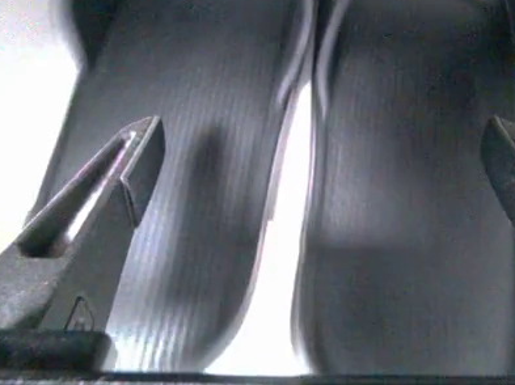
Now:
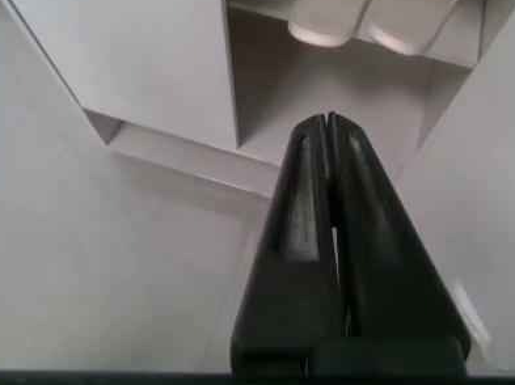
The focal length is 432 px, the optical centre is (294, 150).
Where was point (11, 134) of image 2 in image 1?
out of view
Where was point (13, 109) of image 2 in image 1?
out of view
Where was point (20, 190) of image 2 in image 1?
out of view
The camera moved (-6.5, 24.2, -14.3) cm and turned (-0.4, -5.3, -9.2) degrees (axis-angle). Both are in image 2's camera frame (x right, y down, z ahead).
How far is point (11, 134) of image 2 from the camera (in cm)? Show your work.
In image 1: out of view, so can't triangulate
Depth ≈ 81.3 cm
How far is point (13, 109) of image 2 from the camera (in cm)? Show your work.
In image 1: out of view, so can't triangulate
Depth ≈ 84.2 cm
